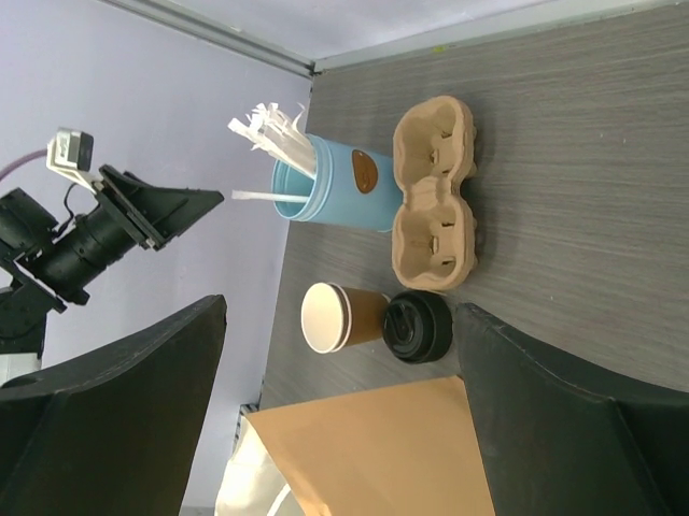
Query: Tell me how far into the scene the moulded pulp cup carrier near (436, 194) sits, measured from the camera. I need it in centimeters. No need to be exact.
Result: Around 46 centimeters.
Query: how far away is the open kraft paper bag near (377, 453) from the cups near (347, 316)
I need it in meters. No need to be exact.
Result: Around 0.20 meters.
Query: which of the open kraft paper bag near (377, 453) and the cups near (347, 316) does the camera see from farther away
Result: The cups.
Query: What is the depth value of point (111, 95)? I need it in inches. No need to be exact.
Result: Around 26 inches.
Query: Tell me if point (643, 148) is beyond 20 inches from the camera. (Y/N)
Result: N.
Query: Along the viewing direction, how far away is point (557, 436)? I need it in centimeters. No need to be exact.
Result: Around 8 centimeters.
